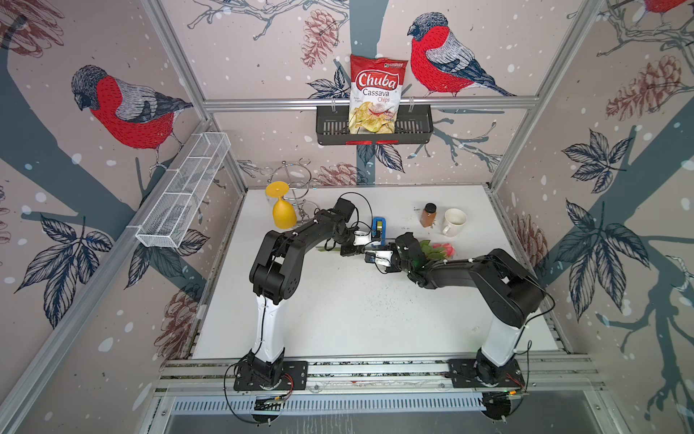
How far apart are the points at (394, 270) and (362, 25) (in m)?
0.782
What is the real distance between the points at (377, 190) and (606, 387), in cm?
98.2
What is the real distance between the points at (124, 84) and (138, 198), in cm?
28.8
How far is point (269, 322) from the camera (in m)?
0.589
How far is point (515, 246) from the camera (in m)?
1.068
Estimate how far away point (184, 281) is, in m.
0.868
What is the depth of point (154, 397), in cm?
72.4
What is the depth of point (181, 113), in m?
0.867
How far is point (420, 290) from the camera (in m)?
0.914
